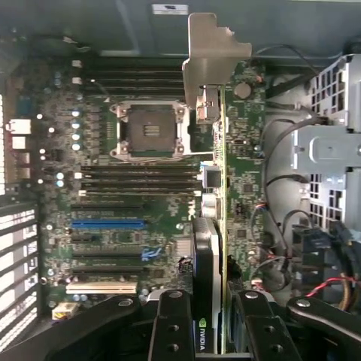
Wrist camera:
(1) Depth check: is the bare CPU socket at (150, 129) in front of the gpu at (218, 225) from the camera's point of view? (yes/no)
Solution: no
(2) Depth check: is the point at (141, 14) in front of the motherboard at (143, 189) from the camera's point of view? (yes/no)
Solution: yes
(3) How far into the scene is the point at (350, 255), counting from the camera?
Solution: 28.9 cm
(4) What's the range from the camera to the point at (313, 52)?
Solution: 34.6 cm
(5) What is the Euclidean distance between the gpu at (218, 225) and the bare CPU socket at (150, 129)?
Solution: 25.0 cm
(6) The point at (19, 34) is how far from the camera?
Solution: 31.2 cm
